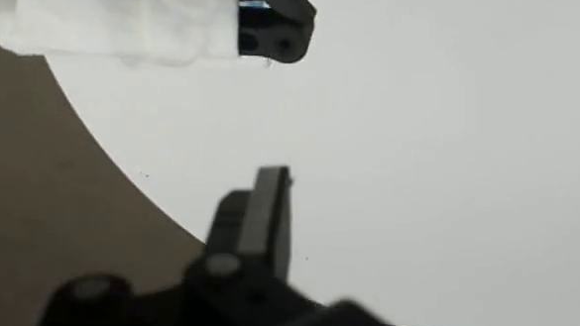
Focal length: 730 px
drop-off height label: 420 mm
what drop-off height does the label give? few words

420 mm

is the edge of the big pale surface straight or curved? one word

Curved

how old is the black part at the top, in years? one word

Unknown

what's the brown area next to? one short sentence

The brown area is next to the curved edge of the white surface.

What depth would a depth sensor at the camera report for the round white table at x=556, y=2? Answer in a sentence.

I'd estimate 59.8 cm.

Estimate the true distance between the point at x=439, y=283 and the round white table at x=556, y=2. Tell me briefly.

Best guess: 37.8 cm.

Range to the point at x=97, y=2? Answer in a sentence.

That's 39.2 cm.

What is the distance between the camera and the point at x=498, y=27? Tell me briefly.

Depth: 62.4 cm.

